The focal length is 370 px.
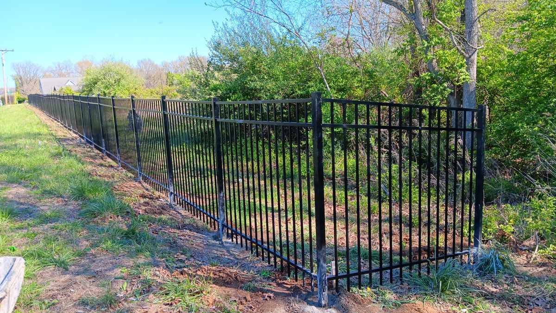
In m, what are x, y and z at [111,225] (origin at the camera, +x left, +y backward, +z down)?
(2.12, -4.75, 0.87)

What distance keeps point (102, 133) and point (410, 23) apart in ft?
29.9

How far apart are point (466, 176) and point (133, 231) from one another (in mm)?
5973

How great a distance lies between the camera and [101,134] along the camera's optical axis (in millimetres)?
10039

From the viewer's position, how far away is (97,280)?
3.43 m

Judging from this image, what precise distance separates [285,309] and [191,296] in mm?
822

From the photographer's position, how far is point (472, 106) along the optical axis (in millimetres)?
9008

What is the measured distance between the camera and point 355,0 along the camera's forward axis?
37.9ft

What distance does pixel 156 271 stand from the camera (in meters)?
3.63

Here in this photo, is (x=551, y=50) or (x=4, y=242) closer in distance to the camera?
(x=4, y=242)

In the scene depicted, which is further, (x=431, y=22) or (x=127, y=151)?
(x=431, y=22)

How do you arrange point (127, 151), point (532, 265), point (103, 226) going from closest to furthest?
point (532, 265)
point (103, 226)
point (127, 151)

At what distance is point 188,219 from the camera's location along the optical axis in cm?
556

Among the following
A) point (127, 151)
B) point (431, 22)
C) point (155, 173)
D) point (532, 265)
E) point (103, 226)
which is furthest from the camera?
point (431, 22)

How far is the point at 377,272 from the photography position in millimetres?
3883

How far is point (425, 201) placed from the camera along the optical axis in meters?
6.68

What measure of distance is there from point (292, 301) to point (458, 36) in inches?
343

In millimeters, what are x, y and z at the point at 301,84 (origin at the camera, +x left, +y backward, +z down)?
(-720, -11234, -2180)

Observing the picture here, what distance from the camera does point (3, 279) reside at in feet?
7.41

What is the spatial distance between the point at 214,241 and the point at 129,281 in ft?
4.65

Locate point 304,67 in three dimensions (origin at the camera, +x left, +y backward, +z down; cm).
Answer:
(-81, -1138, -272)

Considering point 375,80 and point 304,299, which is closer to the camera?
point 304,299

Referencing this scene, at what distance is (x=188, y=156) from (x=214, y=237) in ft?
4.11
